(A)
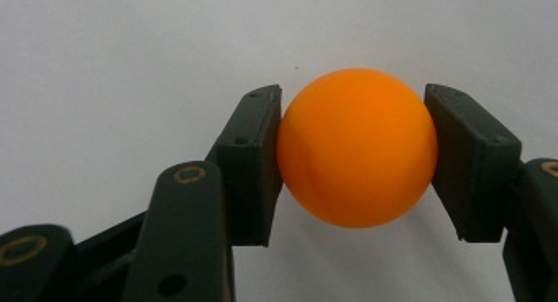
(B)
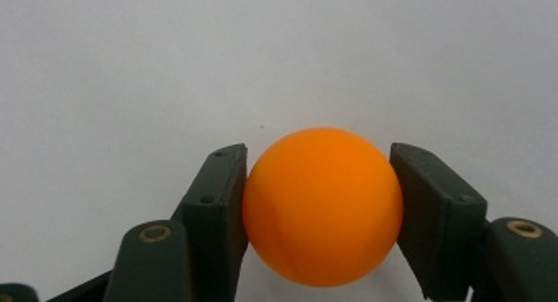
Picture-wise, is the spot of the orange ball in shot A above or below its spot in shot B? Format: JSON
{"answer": "above"}
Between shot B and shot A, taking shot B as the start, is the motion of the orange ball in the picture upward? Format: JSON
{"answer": "yes"}
